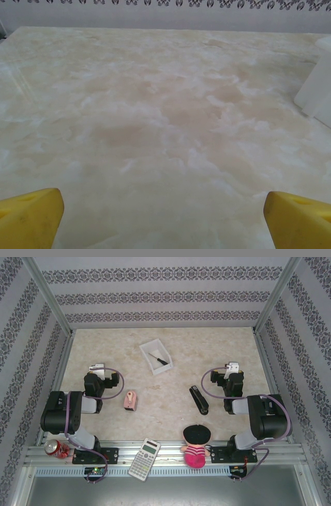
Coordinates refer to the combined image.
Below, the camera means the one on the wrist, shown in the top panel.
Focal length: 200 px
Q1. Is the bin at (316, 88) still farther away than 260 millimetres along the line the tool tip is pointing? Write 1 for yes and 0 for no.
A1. 0

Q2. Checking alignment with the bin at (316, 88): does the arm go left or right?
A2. Right.

